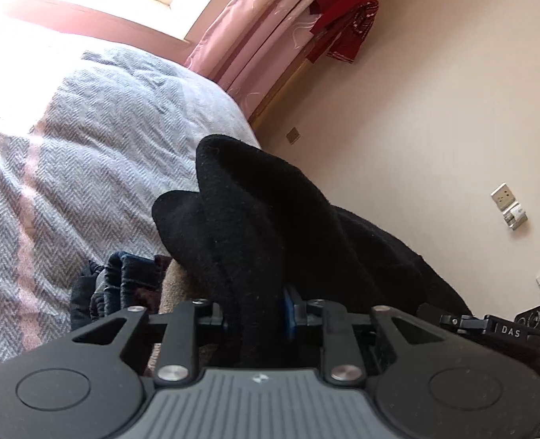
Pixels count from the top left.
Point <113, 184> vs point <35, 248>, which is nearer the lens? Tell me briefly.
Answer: Point <35, 248> is the nearer one.
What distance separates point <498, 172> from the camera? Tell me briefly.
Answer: Depth: 92.2 centimetres.
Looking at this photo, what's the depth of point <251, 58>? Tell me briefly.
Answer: It's roughly 125.8 centimetres from the lens.
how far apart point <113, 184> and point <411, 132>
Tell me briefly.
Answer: Approximately 122.7 centimetres.
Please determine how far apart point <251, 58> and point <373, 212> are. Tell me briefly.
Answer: Around 92.7 centimetres.
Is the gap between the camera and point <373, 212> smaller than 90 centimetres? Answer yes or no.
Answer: no
